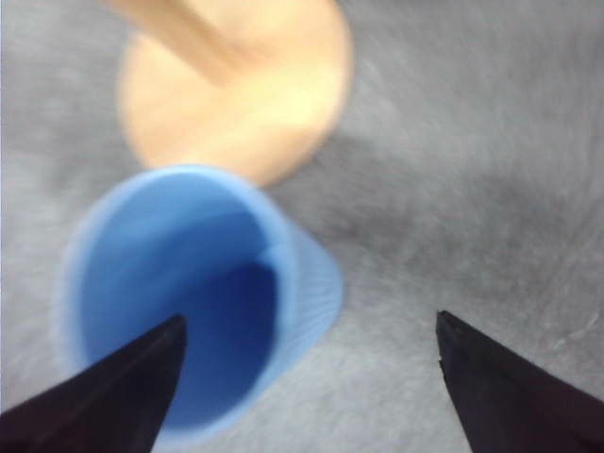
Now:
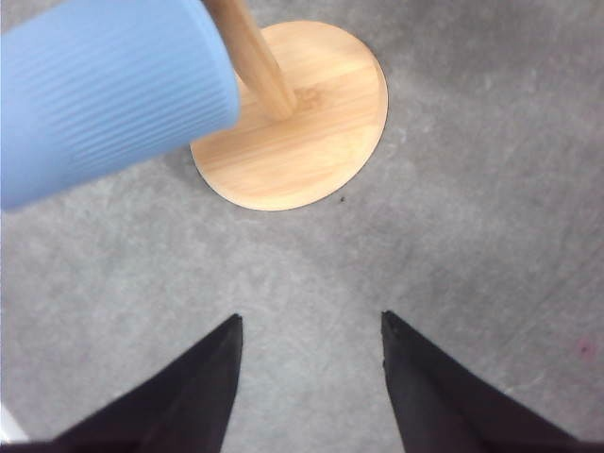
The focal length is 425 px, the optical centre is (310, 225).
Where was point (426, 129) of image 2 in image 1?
[398, 56]
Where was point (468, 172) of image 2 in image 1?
[459, 96]
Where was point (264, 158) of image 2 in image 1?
[216, 135]
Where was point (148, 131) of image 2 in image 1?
moved
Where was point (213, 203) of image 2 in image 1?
hidden
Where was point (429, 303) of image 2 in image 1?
[446, 262]
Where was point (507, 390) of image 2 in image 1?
[558, 343]
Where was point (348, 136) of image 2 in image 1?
[308, 85]
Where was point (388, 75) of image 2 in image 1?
[339, 1]
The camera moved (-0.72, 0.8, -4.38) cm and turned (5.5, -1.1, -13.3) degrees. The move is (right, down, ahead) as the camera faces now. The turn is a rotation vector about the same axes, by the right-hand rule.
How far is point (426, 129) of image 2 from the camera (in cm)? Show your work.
Match in image 1: (398, 56)
Lens distortion: small
With the camera's turn undone = (398, 56) rotated by (-5.5, 1.1, 13.3) degrees = (435, 125)
Disparity in x = 435 − 426 = 9 px, too small to triangulate
Estimated depth ≈ 28.2 cm
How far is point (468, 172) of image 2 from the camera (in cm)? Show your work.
Match in image 1: (459, 96)
Lens distortion: small
With the camera's turn undone = (459, 96) rotated by (-5.5, 1.1, 13.3) degrees = (486, 176)
Disparity in x = 486 − 468 = 18 px
Pixels from centre = 486 − 310 = 176 px
Depth = (focal length × move right − pixels from centre × move ahead) / disparity = (425 × (-0.72) − 176 × (-4.38)) / 18 = (-306 − (-770.88)) / 18 = 464.88 / 18 = 25.8 cm
